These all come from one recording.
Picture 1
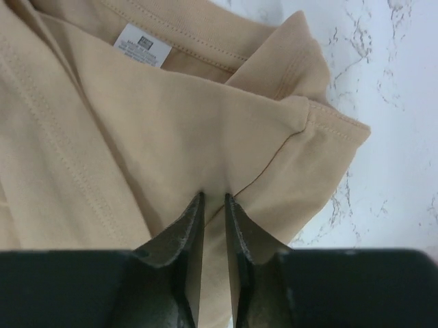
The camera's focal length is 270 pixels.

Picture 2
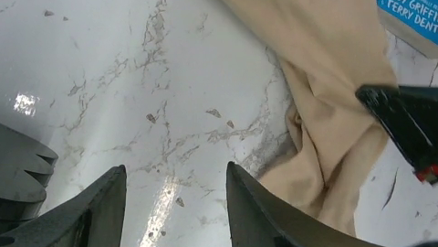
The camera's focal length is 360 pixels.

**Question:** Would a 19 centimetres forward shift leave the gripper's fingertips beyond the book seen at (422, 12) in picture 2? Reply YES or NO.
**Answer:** NO

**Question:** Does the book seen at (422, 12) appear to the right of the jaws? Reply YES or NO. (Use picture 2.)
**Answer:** YES

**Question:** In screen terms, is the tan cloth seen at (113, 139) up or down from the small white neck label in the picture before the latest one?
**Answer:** down

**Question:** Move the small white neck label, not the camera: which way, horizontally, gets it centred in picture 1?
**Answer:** right

